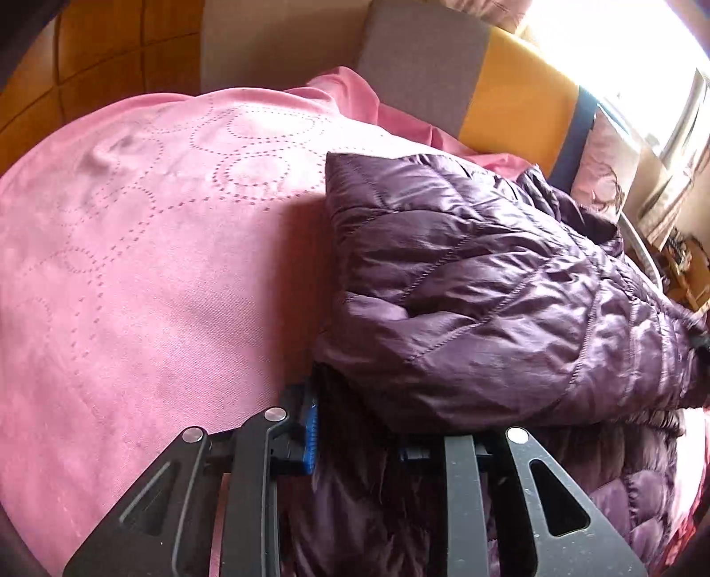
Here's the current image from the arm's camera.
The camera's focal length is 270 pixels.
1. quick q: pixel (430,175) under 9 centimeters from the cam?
no
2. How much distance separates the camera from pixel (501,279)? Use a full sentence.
The camera is separated from pixel (501,279) by 9.0 centimeters.
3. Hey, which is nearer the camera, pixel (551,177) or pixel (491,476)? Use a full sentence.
Between pixel (551,177) and pixel (491,476), the lens is nearest to pixel (491,476).
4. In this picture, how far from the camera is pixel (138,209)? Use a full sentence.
Looking through the camera, pixel (138,209) is about 15.7 centimeters away.
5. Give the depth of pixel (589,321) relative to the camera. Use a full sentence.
The camera sees pixel (589,321) at a depth of 8.1 centimeters.
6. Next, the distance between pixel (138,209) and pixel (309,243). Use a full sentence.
The Euclidean distance from pixel (138,209) to pixel (309,243) measures 14.6 centimeters.
